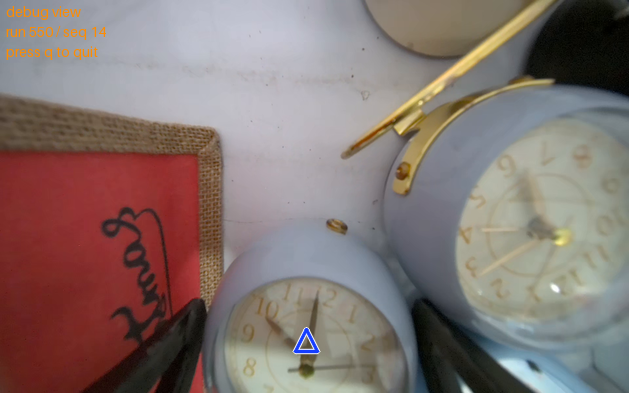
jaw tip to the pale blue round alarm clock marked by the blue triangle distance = 0.6 inches
